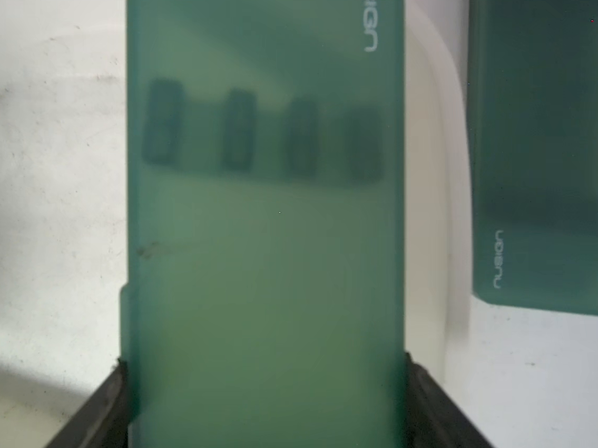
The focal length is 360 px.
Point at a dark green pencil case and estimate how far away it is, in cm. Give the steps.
Location: (263, 128)
Endpoints: (127, 193), (403, 192)
Size in the image = sqrt((403 - 127)^2 + (193 - 192)^2) = 276 px
Actual size ≈ 6.3 cm
Distance = focal length * actual size / size in the image = 360 * 6.3 / 276 = 8.2 cm
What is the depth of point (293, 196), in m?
0.080
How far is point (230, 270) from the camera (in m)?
0.079
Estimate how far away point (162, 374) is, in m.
0.077
